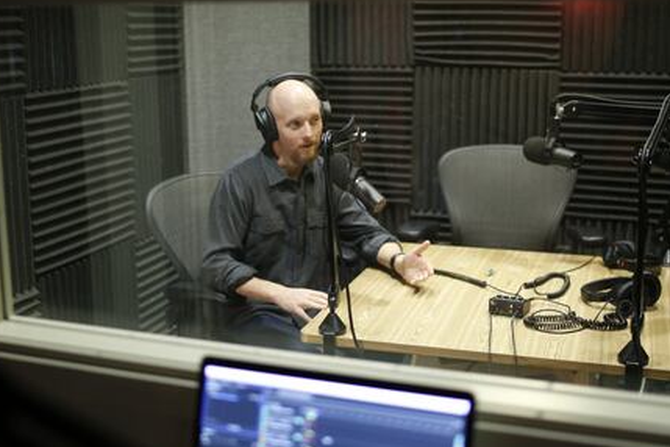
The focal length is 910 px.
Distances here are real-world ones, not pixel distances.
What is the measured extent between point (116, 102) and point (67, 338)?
2161 mm

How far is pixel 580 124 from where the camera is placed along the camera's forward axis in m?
4.46

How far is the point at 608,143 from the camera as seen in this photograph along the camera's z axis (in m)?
4.45

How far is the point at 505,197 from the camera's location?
390 centimetres

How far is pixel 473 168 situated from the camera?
12.9ft

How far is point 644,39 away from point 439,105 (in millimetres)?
1022

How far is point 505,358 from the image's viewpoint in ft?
7.94

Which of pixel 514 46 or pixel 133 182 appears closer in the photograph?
pixel 133 182

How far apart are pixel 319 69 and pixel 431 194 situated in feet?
2.89

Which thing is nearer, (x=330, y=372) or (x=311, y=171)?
(x=330, y=372)

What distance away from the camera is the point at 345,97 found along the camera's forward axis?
4.77m

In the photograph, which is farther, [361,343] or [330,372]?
[361,343]

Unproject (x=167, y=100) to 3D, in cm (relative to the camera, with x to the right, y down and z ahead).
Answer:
(-73, -54, 396)

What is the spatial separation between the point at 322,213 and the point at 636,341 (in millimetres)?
1296

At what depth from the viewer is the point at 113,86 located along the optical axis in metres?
3.55

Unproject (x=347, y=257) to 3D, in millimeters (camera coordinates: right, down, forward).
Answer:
(46, 123, 3348)

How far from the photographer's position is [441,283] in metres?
3.02

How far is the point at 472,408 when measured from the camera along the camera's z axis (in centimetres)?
118

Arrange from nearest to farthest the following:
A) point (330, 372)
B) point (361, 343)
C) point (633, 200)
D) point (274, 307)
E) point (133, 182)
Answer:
point (330, 372)
point (361, 343)
point (274, 307)
point (133, 182)
point (633, 200)

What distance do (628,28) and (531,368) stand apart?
7.78 ft

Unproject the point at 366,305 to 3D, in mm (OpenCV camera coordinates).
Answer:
(96, 252, 2806)

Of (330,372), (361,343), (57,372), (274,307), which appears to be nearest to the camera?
(330,372)

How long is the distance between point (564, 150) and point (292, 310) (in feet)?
3.39
